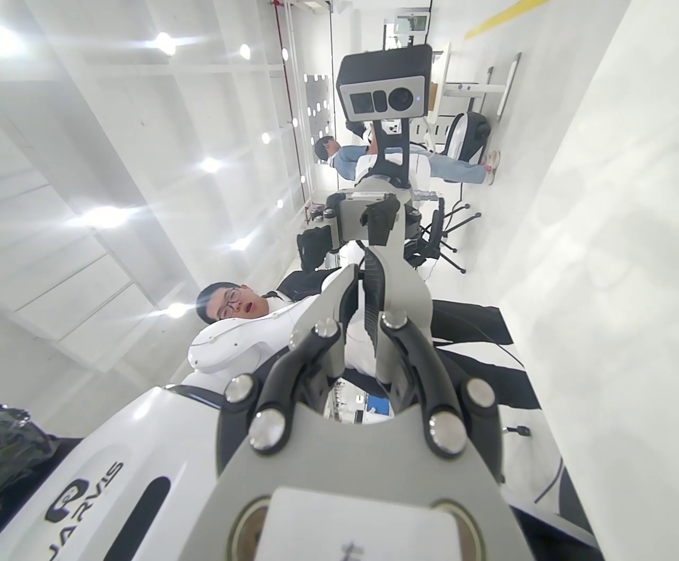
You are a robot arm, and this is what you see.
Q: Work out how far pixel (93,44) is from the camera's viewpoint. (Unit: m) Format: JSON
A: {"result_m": 2.376}
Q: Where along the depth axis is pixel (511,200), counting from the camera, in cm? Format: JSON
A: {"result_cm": 185.0}
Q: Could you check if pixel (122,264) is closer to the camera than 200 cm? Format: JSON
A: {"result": false}
